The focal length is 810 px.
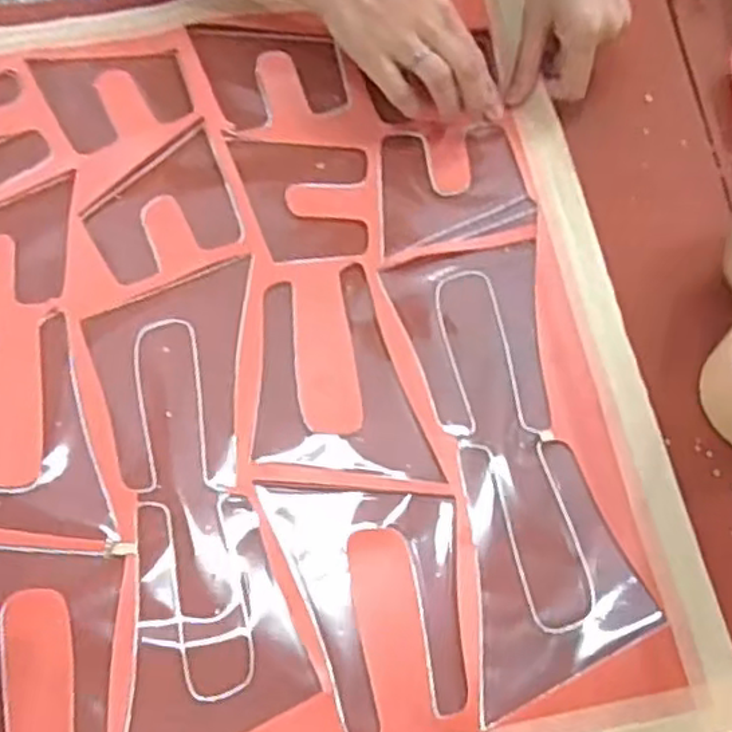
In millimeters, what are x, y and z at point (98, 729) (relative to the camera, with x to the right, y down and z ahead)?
(-143, 196, 418)

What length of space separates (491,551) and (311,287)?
206mm

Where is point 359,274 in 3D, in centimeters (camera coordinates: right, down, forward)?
(-0.3, -5.8, 53.9)

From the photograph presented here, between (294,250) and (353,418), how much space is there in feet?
0.414

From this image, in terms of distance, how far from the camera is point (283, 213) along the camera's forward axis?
56.2cm

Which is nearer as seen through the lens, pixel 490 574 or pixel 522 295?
pixel 490 574

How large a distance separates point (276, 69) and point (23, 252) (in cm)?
22.2

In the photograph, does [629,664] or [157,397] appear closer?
[629,664]

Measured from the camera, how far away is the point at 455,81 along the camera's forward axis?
0.547 m

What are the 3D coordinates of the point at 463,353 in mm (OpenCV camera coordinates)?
(62, -6, 516)

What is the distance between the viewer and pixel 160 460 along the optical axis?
1.604 feet

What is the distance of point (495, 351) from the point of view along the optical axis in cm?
51.5

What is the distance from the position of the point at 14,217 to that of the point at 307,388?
0.783ft

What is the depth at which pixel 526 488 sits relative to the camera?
47.1cm

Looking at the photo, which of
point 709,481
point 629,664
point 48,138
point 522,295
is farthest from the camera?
point 48,138

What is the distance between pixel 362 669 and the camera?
16.89 inches

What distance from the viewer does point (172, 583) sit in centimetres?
45.4

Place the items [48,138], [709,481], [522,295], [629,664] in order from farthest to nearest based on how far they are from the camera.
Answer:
[48,138], [522,295], [709,481], [629,664]

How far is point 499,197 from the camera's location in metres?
0.567

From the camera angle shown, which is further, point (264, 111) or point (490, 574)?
point (264, 111)

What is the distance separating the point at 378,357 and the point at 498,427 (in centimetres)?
8.7

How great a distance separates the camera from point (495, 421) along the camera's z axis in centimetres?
49.3

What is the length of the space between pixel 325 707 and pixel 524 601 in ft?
0.411
